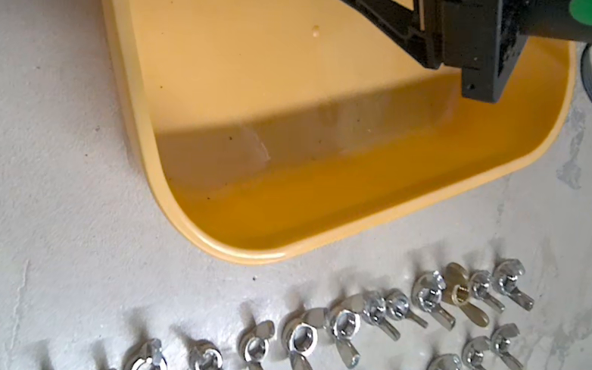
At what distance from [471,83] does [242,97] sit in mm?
106

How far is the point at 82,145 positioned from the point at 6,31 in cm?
5.4

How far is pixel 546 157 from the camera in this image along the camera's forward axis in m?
0.397

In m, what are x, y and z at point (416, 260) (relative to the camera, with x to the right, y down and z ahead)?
(0.074, 0.044, 0.336)

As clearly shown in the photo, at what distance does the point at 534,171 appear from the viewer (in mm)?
392

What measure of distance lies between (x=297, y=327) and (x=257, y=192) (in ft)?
0.255

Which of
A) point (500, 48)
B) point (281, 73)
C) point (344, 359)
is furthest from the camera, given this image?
point (344, 359)

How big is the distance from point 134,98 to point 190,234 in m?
0.049

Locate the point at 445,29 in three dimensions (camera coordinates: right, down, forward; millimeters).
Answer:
(56, -56, 198)

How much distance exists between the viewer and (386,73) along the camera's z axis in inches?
11.90

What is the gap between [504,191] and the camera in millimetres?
376

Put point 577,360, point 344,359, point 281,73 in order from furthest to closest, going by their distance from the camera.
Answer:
point 577,360 > point 344,359 > point 281,73

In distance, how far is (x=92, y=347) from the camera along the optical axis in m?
0.230

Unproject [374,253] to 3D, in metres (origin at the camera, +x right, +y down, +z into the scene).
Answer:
(0.045, 0.038, 0.317)

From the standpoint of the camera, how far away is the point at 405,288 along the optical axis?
334mm

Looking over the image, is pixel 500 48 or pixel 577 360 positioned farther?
pixel 577 360

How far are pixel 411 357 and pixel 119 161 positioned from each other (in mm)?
224

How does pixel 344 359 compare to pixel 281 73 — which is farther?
pixel 344 359

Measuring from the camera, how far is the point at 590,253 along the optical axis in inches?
17.40

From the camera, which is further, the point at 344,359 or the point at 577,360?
the point at 577,360

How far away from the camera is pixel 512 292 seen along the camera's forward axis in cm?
38.3

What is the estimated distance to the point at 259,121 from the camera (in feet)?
0.856

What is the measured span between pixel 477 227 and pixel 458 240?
1.9 cm
